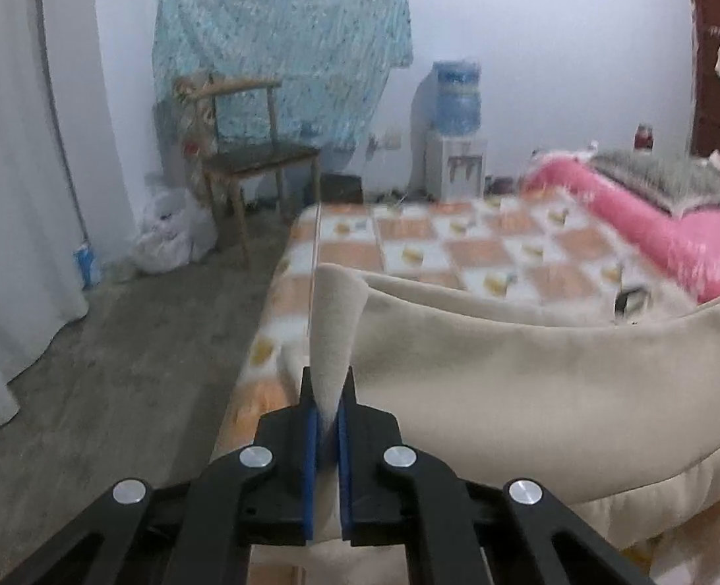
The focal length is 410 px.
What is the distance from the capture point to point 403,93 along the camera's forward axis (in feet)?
6.50

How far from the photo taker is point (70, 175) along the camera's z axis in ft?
4.61

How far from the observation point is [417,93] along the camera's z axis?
198.3 cm

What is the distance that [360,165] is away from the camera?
2167mm

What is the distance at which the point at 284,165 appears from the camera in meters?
1.47

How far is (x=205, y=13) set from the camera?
160.0 centimetres

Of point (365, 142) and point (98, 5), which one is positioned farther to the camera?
point (365, 142)

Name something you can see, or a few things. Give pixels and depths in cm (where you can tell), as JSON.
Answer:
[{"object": "beige garment", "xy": [555, 381]}, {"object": "checked bedspread", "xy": [489, 236], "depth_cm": 66.0}]

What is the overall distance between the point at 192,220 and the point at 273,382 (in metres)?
1.46

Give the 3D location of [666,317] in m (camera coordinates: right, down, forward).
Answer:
(0.385, 0.034, 0.400)

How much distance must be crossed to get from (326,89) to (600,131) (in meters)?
1.73

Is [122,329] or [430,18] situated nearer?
[122,329]

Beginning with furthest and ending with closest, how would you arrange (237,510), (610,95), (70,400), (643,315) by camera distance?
1. (610,95)
2. (70,400)
3. (643,315)
4. (237,510)

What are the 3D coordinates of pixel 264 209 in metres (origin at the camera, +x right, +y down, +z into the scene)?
(-0.511, -0.447, 2.100)

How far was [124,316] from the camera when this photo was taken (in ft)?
4.29

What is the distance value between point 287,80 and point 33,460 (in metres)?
1.98

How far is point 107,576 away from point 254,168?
58.42 inches

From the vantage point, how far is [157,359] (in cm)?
112.0
